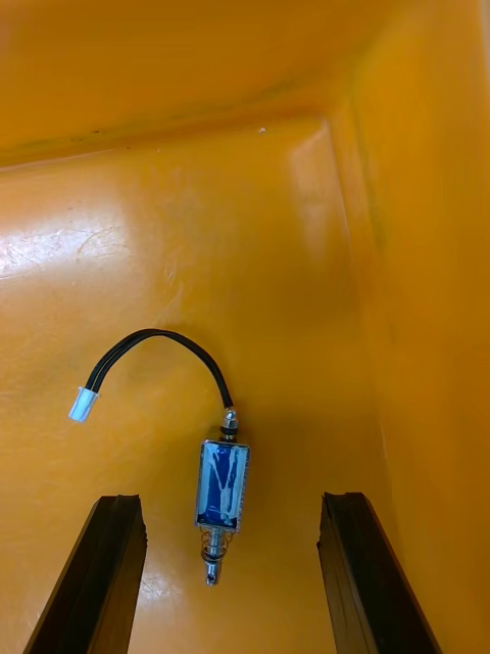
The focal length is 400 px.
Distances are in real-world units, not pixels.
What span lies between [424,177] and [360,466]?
0.346 ft

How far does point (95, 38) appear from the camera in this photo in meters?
0.085

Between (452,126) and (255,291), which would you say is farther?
(255,291)

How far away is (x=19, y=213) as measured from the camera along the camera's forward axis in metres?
0.129

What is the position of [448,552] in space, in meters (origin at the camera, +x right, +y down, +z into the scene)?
(0.068, 0.075, 0.126)

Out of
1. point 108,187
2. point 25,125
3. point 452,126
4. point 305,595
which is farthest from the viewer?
point 305,595

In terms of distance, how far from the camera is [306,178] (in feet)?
0.454

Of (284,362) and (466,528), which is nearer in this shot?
(466,528)

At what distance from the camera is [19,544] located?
0.139 m

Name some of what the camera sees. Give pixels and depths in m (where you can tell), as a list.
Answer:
- short black cable (159,332)
- small white plug (83,404): 0.103 m

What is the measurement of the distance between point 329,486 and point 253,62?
142 mm

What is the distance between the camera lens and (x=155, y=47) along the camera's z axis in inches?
3.59

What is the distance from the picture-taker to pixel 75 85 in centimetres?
9.8

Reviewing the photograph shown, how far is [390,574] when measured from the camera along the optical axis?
0.075 meters

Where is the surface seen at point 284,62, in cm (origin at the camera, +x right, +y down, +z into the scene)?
(1.3, -6.8, 10.7)

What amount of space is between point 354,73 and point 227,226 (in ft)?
0.192

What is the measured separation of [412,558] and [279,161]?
15.6 cm

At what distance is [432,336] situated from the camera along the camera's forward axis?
0.363ft
